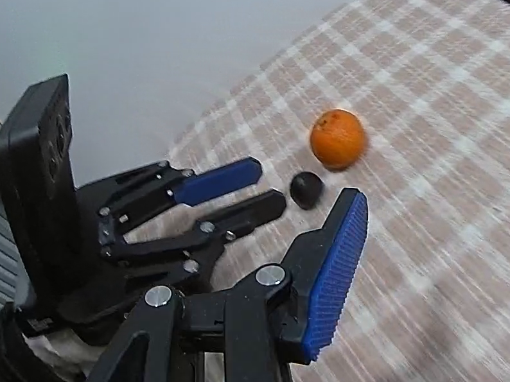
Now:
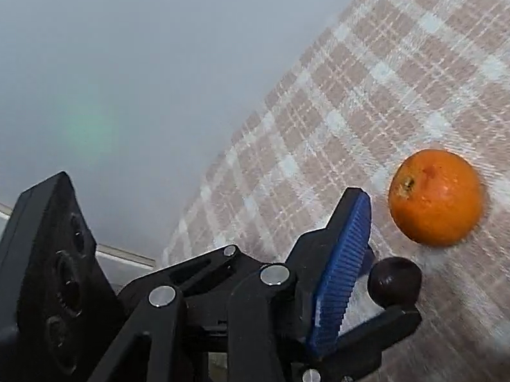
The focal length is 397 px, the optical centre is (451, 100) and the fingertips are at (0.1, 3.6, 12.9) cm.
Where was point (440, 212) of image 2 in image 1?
[338, 138]
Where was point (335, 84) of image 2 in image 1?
[283, 82]
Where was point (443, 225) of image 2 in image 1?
[339, 148]
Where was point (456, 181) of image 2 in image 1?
[349, 124]
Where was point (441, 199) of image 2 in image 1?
[340, 131]
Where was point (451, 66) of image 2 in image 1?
[359, 75]
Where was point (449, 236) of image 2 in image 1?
[343, 158]
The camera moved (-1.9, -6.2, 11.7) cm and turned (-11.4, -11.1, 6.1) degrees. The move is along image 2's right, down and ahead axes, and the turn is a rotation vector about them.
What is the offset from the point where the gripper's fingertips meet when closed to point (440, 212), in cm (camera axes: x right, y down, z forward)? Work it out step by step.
Match in image 1: (338, 138)
Lens distortion: small
With the camera's turn undone = (338, 138) rotated by (11.4, 11.1, -6.1) degrees = (418, 66)
Shift in y = 66 - 212 = -146 px
Pixels from centre = 66 - 100 = -34 px
Depth = (focal length * move down - pixels from centre * move ahead) / shift = (397 * (-6.2) - (-34) * 11.7) / (-146) = (-2461.4 - (-397.8)) / (-146) = -2063.6 / (-146) = 14.1 cm
Right of the camera = (x - centre x) * depth / focal length = (440 - 451) * 14.1 / 397 = -0.4 cm
Down from the camera = (y - centre y) * depth / focal length = (212 - 100) * 14.1 / 397 = 4.0 cm
From the fingertips = (right, down, depth) - fingertips = (-0.4, 4.0, 14.1) - (0.1, 3.6, 12.9) = (-0.5, 0.4, 1.2) cm
Between the fingers? maybe
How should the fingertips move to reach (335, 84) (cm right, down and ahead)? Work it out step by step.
Match in image 1: (283, 82)
Lens distortion: large, but it has little effect on this depth
With the camera's turn undone = (283, 82) rotated by (11.4, 11.1, -6.1) degrees = (360, 18)
Shift in y = 18 - 84 = -66 px
Pixels from centre = 18 - 100 = -82 px
Depth = (focal length * move down - pixels from centre * move ahead) / shift = (397 * (-6.2) - (-82) * 11.7) / (-66) = (-2461.4 - (-959.4)) / (-66) = -1502 / (-66) = 22.8 cm
Right of the camera ≈ -6.8 cm
Down from the camera ≈ -0.9 cm
From the fingertips = (right, down, depth) - fingertips = (-6.8, -0.9, 22.8) - (0.1, 3.6, 12.9) = (-6.9, -4.5, 9.9) cm
Between the fingers? no
